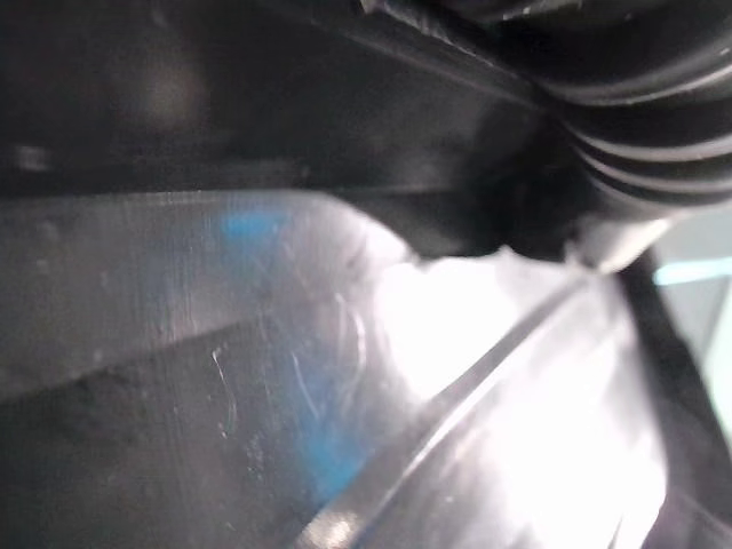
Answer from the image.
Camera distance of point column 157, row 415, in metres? roughly 0.057 metres
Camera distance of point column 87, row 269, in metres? roughly 0.054 metres
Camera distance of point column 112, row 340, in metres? roughly 0.055 metres
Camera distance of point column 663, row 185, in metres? roughly 0.060 metres
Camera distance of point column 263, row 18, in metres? roughly 0.047 metres
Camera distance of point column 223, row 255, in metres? roughly 0.067 metres
